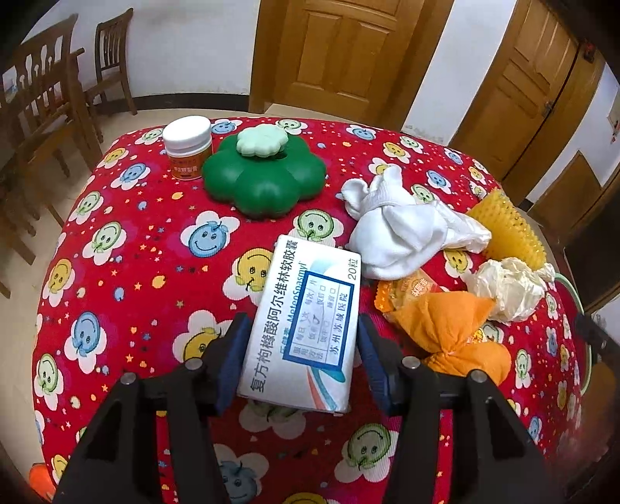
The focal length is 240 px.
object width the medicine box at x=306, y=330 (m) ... 0.047
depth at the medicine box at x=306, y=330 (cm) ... 10.4
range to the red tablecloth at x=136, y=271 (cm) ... 12.3
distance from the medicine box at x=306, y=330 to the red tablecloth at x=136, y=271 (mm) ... 112
